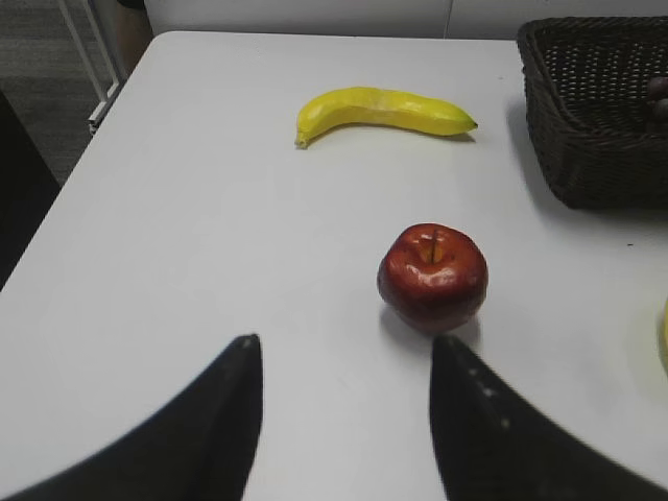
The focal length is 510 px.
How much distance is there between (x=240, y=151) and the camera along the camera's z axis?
516mm

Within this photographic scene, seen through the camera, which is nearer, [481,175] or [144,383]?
[144,383]

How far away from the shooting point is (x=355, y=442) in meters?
0.331

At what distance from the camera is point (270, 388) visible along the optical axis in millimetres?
355

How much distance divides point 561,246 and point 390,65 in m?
0.306

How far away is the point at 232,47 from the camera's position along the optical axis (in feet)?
2.110

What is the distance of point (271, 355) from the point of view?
0.370 meters

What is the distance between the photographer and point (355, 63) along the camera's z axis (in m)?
0.616

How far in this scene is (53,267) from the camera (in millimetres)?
426

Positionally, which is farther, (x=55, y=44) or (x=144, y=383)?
(x=55, y=44)

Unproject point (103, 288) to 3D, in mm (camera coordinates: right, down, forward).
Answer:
(-183, 44, 410)

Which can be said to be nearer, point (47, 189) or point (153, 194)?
point (153, 194)

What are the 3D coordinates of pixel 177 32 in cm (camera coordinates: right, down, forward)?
(-20.2, -25.9, 66.8)

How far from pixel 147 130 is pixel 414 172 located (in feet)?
0.921

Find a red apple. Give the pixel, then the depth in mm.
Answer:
(432, 276), 329 mm

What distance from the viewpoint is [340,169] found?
1.630ft

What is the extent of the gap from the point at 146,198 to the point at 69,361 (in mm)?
162

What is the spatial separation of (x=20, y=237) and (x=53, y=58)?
1.359 metres
